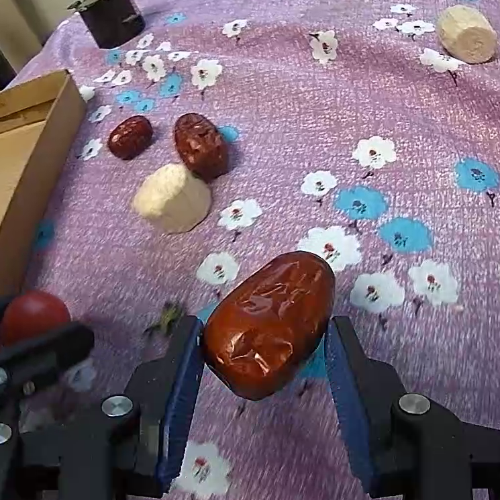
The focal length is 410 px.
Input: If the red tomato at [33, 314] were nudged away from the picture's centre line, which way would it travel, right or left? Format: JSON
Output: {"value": "left"}
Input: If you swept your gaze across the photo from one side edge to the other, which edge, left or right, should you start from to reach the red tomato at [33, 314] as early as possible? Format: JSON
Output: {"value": "left"}
